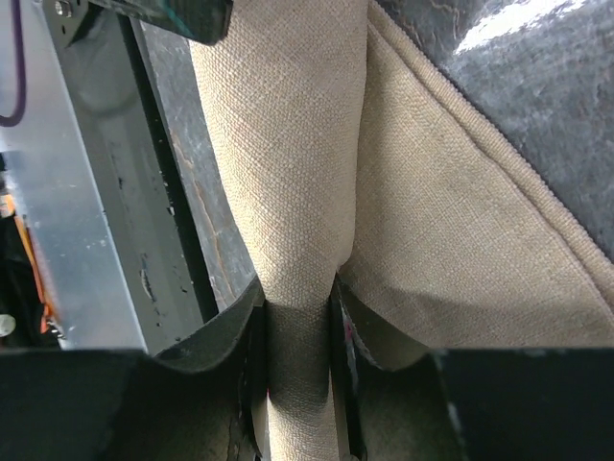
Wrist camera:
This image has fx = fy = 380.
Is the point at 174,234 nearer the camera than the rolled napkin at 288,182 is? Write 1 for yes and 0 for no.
0
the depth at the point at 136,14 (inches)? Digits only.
3.2
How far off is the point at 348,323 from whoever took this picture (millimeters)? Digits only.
94
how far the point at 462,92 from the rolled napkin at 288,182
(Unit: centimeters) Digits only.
5.4
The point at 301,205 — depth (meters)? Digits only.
0.105
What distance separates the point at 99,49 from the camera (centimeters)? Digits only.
24.8
